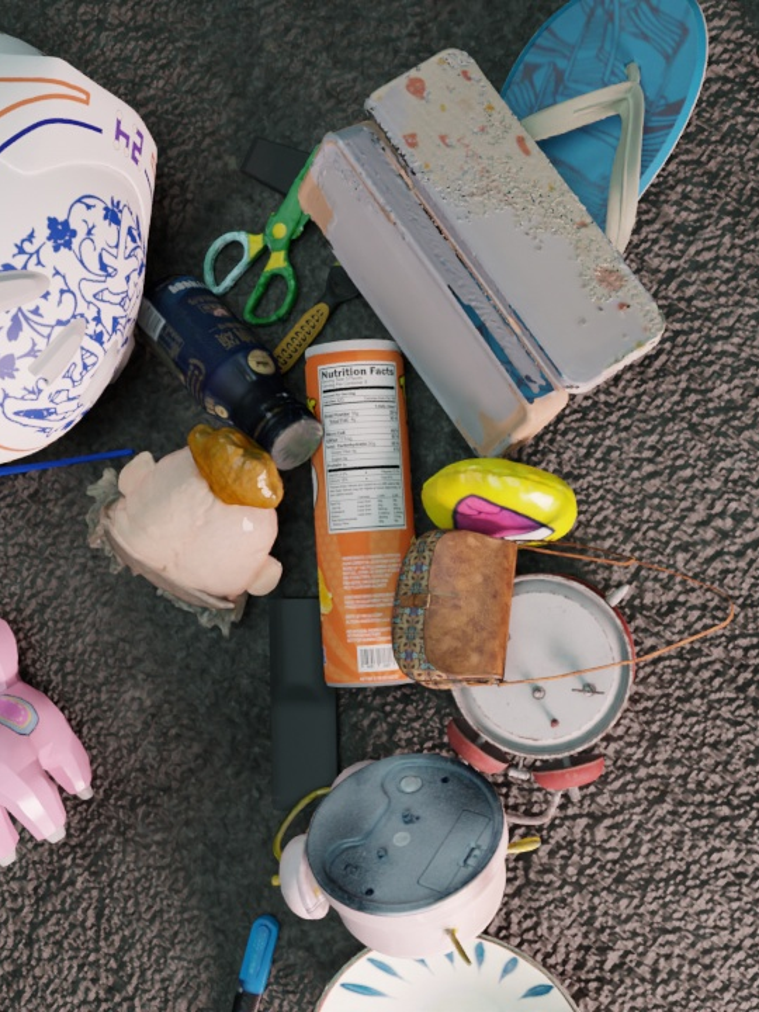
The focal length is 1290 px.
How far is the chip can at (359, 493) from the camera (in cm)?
81.1
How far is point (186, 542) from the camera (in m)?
0.769
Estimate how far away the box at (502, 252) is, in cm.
77.1
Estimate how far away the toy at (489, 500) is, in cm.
77.8
